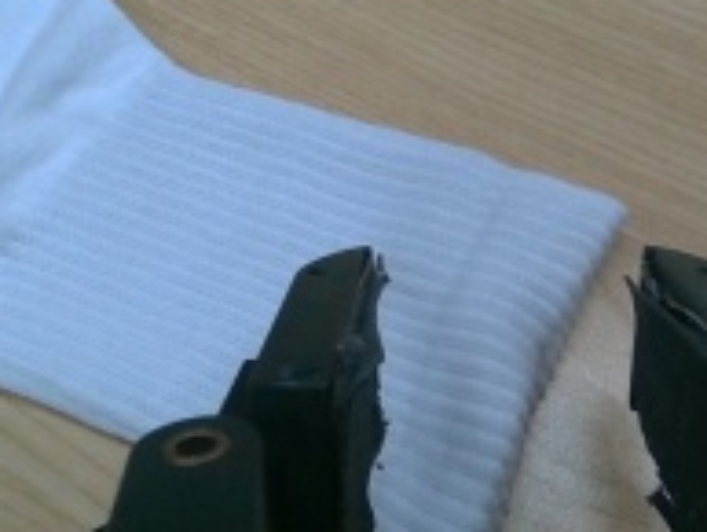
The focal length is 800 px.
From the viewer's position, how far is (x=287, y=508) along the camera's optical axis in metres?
0.076

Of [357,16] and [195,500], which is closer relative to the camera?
[195,500]

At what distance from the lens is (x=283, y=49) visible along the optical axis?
0.174 m

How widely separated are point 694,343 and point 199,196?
0.353 feet

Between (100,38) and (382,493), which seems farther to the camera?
(100,38)

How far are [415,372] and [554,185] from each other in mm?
44

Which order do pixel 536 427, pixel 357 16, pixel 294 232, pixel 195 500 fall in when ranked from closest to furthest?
pixel 195 500 < pixel 536 427 < pixel 294 232 < pixel 357 16

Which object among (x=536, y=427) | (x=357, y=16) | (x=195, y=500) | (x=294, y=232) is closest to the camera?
(x=195, y=500)

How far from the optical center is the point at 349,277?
93 mm

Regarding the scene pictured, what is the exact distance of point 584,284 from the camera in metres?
0.138

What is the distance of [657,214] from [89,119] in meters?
0.119

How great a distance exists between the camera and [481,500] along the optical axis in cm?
12.6

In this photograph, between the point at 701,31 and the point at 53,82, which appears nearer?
the point at 701,31

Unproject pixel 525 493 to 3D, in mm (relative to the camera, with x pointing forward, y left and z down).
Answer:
(125, -28, 36)

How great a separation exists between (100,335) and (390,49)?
0.267ft

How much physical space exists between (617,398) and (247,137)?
0.293ft

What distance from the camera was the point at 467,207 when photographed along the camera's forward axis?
0.490 ft

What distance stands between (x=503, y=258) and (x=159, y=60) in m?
0.090

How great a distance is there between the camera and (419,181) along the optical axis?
0.504 feet

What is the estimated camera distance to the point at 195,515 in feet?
0.204

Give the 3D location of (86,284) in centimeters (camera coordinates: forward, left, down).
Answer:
(15.7, 5.0, 0.3)

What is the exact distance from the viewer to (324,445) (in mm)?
74

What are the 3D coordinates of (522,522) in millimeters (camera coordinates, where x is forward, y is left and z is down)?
(124, -27, 41)
